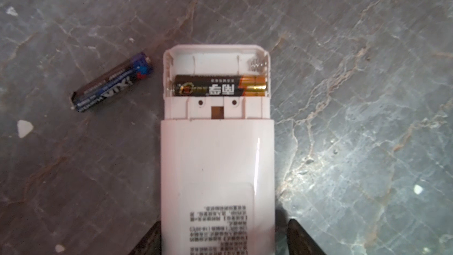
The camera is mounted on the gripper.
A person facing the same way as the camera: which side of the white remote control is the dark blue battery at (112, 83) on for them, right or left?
left
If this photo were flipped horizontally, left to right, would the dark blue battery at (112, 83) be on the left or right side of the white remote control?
right
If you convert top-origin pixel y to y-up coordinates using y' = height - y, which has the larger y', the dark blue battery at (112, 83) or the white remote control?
the dark blue battery
